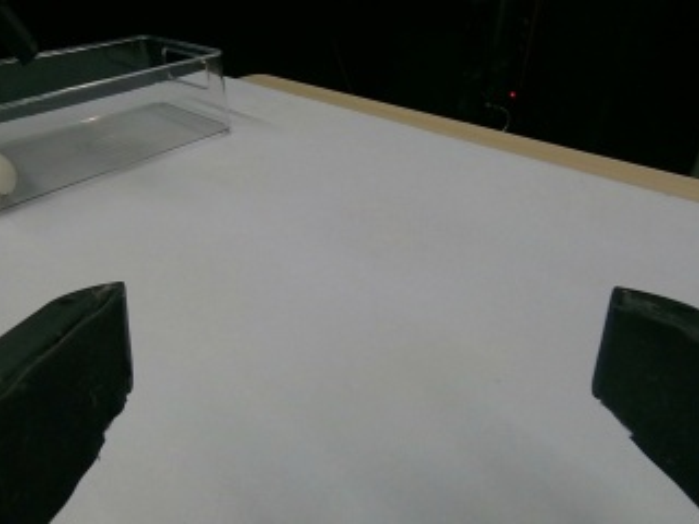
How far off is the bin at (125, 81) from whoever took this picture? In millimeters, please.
378

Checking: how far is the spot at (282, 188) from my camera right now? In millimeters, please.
376

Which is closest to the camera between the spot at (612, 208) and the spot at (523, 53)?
spot at (612, 208)

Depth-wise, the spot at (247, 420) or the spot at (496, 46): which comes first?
spot at (247, 420)

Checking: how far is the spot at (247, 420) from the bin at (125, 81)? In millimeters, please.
314

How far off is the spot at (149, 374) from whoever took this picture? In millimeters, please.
220

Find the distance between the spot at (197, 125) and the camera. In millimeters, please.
472

